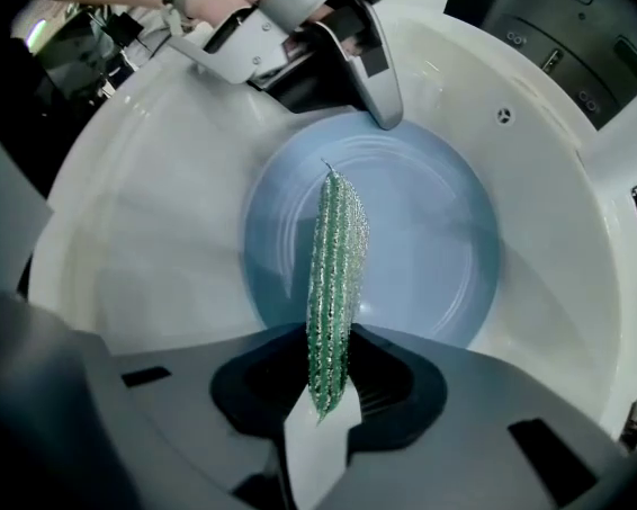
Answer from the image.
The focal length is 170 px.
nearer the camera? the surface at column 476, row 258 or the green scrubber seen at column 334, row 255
The green scrubber seen at column 334, row 255

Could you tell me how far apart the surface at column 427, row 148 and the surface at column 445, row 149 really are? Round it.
2 cm

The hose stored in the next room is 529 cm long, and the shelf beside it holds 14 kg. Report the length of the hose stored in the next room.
The hose is 529 cm long.

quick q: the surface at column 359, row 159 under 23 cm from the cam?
Yes

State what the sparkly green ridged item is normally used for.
It looks like a scrubbing sponge, normally used for cleaning dishes.

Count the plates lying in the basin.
One plate

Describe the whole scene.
A gripper at the bottom of the view holds a sparkly green ridged pad over a round white basin. A blue plate lies in the basin, and another mechanical gripper reaches in from the top. Darker objects can be seen outside the rim.

